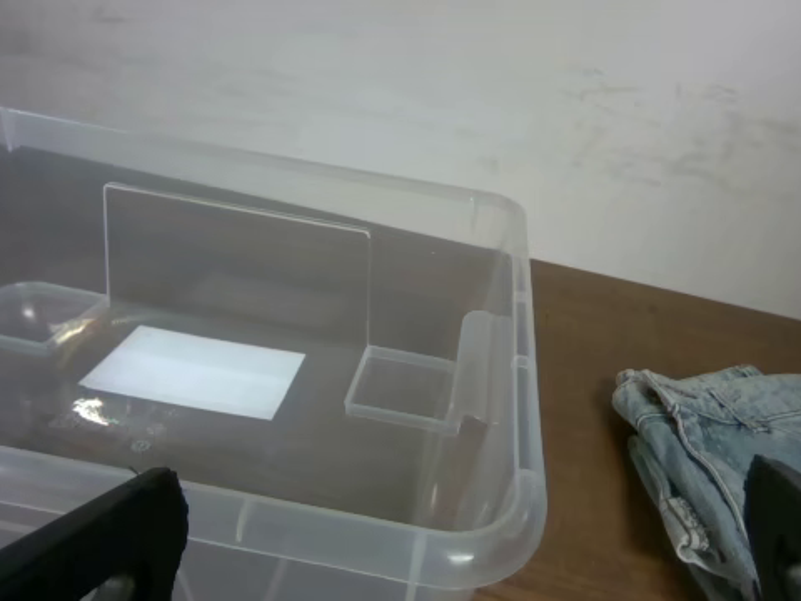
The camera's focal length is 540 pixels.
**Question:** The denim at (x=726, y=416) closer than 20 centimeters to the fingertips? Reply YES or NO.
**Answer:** NO

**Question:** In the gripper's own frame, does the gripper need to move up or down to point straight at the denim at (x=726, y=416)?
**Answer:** down

